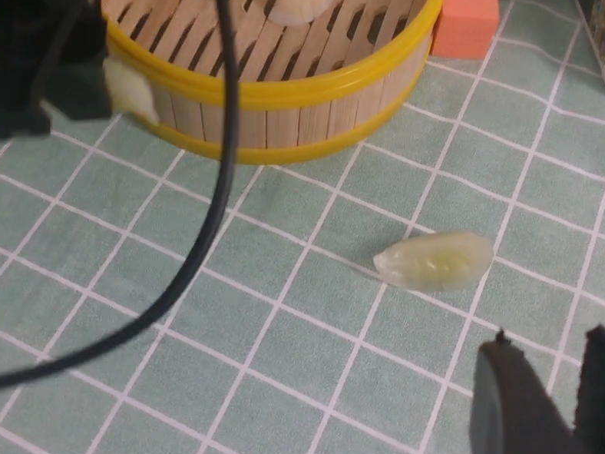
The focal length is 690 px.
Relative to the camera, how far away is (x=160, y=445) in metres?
0.343

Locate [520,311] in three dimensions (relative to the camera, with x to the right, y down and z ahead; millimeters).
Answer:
(119, 46, 385)

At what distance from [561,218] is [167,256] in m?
0.230

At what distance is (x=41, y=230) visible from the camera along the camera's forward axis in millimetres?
397

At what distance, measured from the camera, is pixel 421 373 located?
0.366 m

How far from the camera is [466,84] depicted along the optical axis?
0.462 m

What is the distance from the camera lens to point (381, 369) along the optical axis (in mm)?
366

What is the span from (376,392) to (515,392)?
0.896ft

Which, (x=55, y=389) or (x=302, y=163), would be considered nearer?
(x=55, y=389)

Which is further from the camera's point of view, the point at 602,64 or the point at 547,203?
the point at 602,64

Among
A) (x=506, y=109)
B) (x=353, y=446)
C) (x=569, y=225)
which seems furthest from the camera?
(x=506, y=109)

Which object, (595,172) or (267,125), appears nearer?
(267,125)

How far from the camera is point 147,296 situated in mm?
380

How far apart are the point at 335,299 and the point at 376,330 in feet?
0.093

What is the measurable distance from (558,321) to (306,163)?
16.8 centimetres

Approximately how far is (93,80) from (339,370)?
19.1 centimetres

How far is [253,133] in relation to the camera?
39.8cm

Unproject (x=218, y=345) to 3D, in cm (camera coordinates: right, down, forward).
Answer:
(-4.5, 6.3, 36.8)

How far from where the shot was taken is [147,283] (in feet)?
1.260

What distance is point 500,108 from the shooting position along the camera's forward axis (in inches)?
17.81

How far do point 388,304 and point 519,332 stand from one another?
0.071m

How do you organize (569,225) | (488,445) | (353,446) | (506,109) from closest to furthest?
(488,445) < (353,446) < (569,225) < (506,109)

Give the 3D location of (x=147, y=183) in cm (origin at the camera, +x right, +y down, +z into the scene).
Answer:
(-9.3, -2.6, 41.5)
